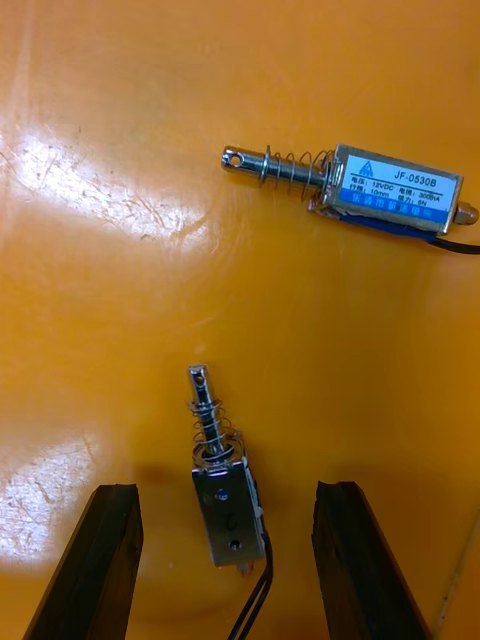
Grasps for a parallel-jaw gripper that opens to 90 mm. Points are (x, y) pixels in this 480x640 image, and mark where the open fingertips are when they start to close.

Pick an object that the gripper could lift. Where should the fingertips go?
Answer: [[156, 467], [288, 443]]

